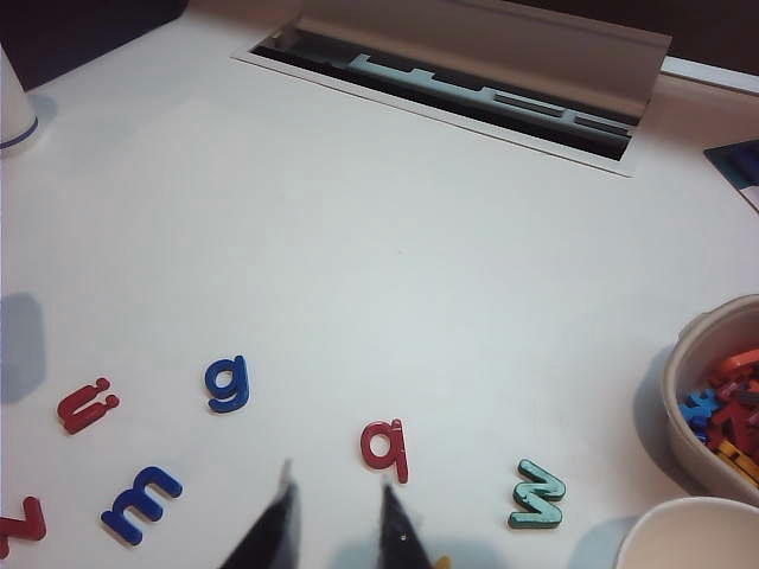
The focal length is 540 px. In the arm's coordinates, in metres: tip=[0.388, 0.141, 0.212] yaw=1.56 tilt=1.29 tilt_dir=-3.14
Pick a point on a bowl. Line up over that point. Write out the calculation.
Bowl: pixel (707, 345)
Where the gripper would land: below the image
Error right in the image ~ 0.165 m
Error up in the image ~ 0.129 m
Image right, in the arm's axes = (cos(yaw), sin(yaw)) = (cos(1.56), sin(1.56)) = (0.011, 1.000)
Image up, in the arm's axes = (-sin(yaw), cos(yaw)) = (-1.000, 0.011)
Move = error right * image right + error up * image up = 0.165 * (0.011, 1.000) + 0.129 * (-1.000, 0.011) = (-0.127, 0.166) m
Goal = tip + move = (0.388, 0.141) + (-0.127, 0.166) = (0.261, 0.307) m
Distance to move = sqrt((-0.127)**2 + 0.166**2) = 0.209 m
Lined up already (within 0.02 m)? 0.209 >= 0.02, so no
